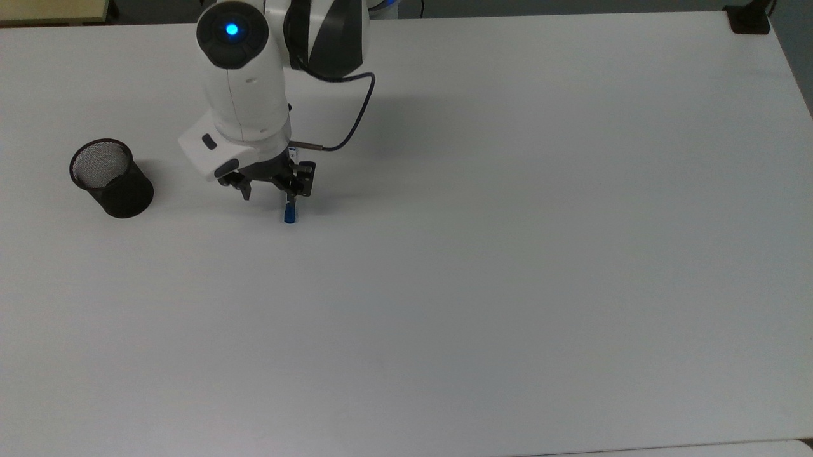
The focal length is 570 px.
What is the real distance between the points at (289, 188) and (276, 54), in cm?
26.8
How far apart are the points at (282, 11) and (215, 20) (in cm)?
8.7
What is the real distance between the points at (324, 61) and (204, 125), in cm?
16.2
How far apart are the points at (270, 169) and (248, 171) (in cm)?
2.9
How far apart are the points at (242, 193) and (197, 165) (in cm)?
18.5
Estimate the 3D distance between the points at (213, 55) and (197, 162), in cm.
15.4
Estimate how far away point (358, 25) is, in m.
0.623
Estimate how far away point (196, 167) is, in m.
0.657
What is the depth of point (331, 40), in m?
0.617
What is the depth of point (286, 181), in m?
0.807
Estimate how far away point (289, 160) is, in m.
0.764
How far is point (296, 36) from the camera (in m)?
0.617
